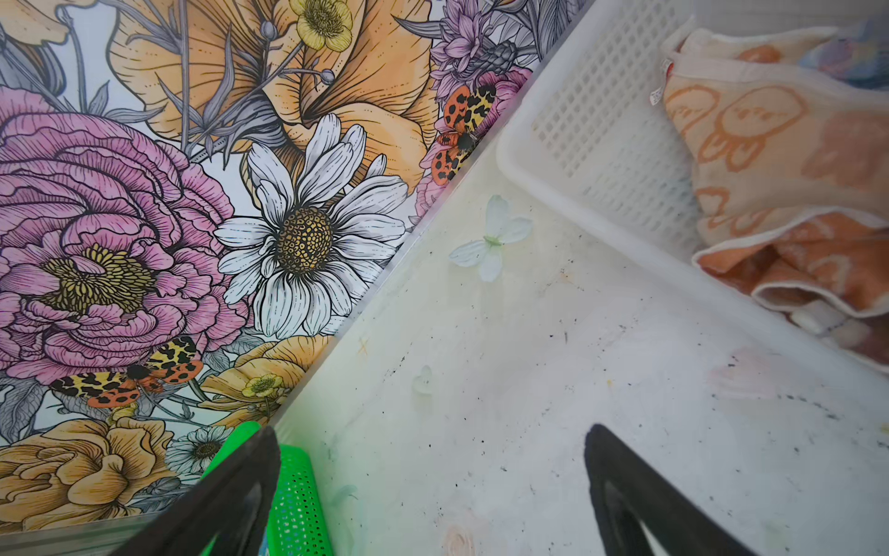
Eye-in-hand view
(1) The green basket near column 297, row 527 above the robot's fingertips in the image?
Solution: no
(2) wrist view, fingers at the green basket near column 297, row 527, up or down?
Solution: down
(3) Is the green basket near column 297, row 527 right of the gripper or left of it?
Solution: left
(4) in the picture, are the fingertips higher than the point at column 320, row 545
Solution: yes
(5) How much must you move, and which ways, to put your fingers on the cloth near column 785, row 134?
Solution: right: 24.7 cm, then up: 6.8 cm, then forward: 16.8 cm
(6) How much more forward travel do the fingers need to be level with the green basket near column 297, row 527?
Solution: 14.6 cm
